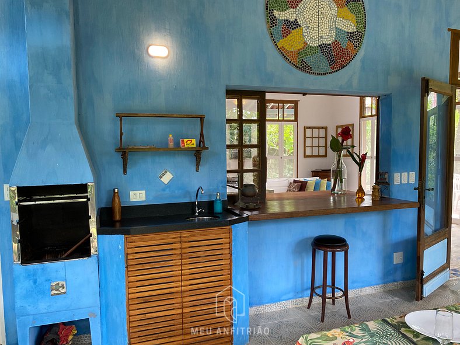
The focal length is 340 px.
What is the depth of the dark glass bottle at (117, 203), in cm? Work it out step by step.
Opposite edges: (116, 187), (116, 222)
Physical size ≈ 26.0 cm
Size in the image = 222 - 187 = 35 px
Depth = focal length · physical size / size in the image = 340 · 26.0 / 35 = 252.6 cm
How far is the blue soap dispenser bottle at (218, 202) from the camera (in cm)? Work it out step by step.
Opposite edges: (218, 191), (218, 214)
Physical size ≈ 18.8 cm
Size in the image = 214 - 191 = 23 px
Depth = focal length · physical size / size in the image = 340 · 18.8 / 23 = 277.9 cm
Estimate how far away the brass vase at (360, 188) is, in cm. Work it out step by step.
Opposite edges: (360, 172), (360, 198)
Physical size ≈ 26.9 cm
Size in the image = 198 - 172 = 26 px
Depth = focal length · physical size / size in the image = 340 · 26.9 / 26 = 351.8 cm
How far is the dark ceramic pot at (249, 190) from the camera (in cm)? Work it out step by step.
Opposite edges: (240, 190), (257, 190)
Physical size ≈ 14.1 cm
Size in the image = 257 - 240 = 17 px
Depth = focal length · physical size / size in the image = 340 · 14.1 / 17 = 282.0 cm
